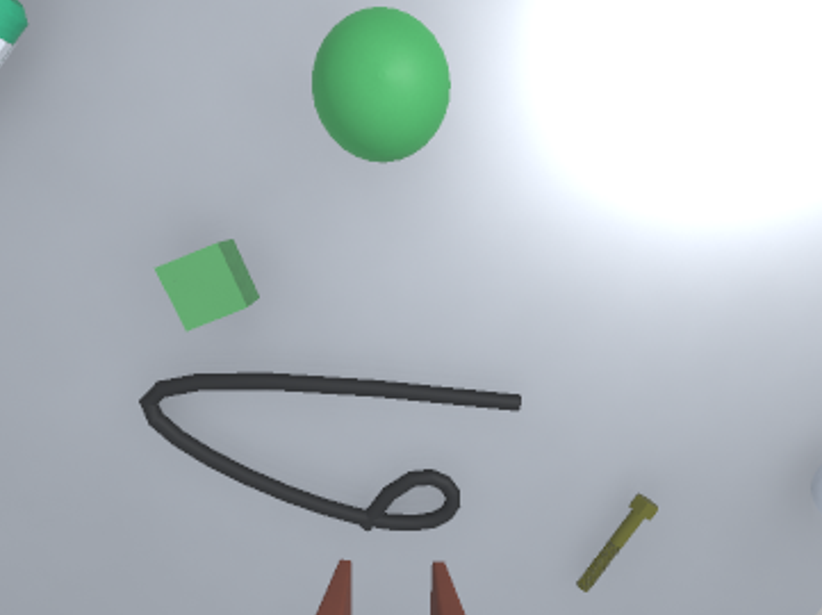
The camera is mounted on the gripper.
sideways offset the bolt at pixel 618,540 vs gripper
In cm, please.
8.9 centimeters right.
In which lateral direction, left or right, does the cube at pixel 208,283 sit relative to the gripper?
Left.
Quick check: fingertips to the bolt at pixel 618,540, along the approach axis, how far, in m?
0.099 meters.
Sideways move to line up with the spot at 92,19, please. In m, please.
0.091 meters left.
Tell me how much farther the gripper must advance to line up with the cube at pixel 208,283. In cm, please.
8.0 centimeters.
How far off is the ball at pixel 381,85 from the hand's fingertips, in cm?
12.5 centimeters.
